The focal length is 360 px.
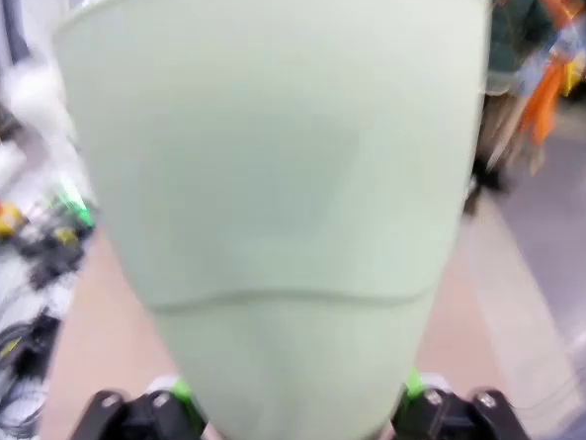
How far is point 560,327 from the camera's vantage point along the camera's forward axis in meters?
1.350

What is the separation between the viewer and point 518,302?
4.802ft

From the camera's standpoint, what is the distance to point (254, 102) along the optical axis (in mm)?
62

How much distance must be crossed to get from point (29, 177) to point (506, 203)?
7.987 ft

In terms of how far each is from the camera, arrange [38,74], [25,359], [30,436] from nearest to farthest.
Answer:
[30,436]
[25,359]
[38,74]

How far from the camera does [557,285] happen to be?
5.060 feet

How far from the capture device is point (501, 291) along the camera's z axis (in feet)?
4.968

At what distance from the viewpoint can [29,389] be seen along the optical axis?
46.2 cm

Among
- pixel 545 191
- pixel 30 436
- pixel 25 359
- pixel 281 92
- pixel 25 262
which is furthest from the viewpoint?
pixel 545 191

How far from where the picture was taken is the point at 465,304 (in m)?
0.463

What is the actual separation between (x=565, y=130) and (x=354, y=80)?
166.96 inches

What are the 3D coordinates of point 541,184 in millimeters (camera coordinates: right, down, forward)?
(1824, -281, 2195)

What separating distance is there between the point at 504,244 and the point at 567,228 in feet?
2.152

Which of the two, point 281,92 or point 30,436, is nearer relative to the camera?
point 281,92

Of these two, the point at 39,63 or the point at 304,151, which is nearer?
the point at 304,151

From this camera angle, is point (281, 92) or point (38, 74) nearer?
point (281, 92)

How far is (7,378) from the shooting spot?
0.434 metres

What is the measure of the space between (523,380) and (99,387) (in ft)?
4.996

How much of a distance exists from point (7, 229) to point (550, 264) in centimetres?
236.9

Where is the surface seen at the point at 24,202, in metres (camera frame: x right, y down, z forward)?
(-0.726, -0.056, 0.777)

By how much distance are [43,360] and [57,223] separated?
33.5cm

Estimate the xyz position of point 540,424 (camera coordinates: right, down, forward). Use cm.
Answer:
(99.4, 81.3, 102.2)

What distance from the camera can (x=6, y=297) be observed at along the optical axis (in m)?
0.591
